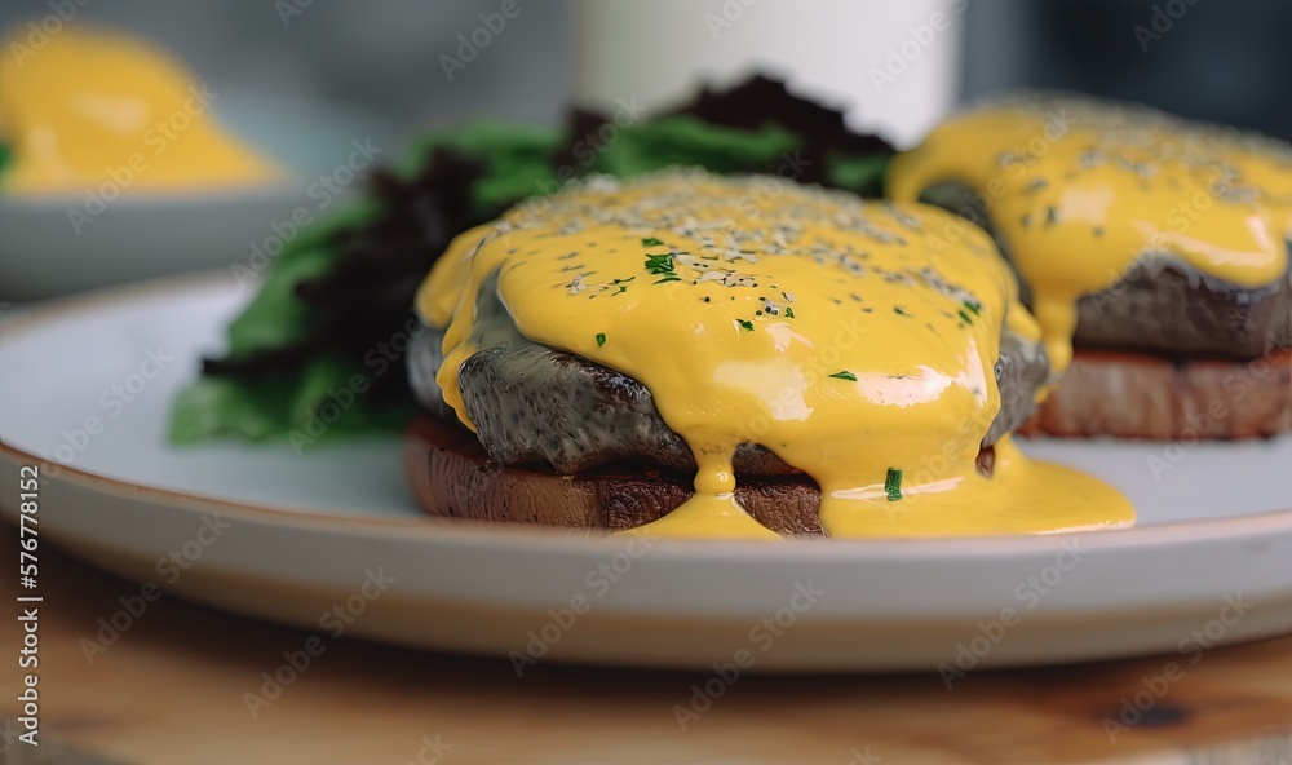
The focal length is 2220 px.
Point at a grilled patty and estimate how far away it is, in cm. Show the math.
Position in the image: (615, 403)
Opposite edges: (419, 398), (1034, 408)
Size in the image = √((1034 - 419)² + (408 - 398)²) = 615 px
Real size ≈ 9.7 cm
Depth = focal length × real size / size in the image = 2220 × 9.7 / 615 = 35.0 cm
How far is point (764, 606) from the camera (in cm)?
29.5
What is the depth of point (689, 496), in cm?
34.6
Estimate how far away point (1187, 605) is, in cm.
30.4
